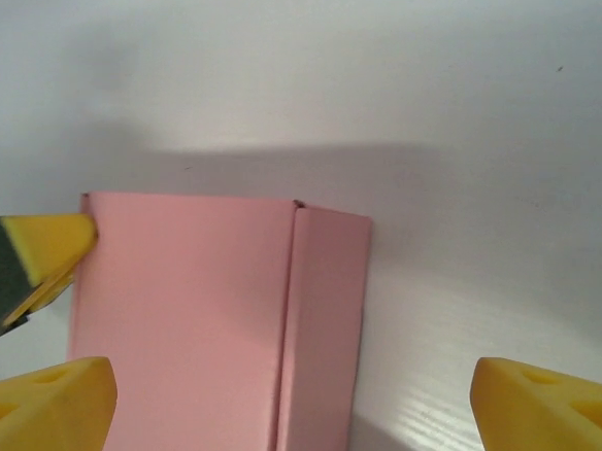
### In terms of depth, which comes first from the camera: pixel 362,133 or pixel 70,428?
pixel 70,428

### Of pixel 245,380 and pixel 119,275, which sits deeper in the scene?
pixel 119,275

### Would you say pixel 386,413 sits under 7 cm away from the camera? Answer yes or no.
no

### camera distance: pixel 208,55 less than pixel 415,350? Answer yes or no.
no

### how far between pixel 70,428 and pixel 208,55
approximately 19.0 cm

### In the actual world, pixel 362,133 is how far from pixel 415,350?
approximately 8.1 cm

